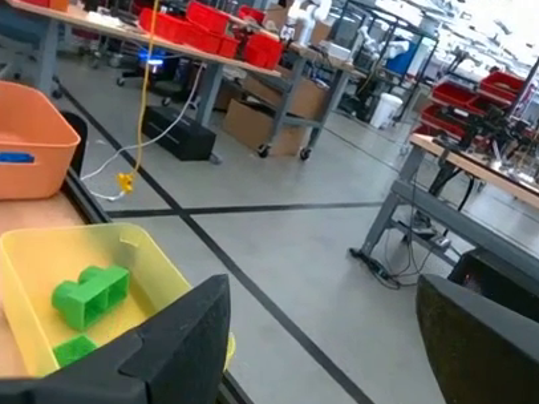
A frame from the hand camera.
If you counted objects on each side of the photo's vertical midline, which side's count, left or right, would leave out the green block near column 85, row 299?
right

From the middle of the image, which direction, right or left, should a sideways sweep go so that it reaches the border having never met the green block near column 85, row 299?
right

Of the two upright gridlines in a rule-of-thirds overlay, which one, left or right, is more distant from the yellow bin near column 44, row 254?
right

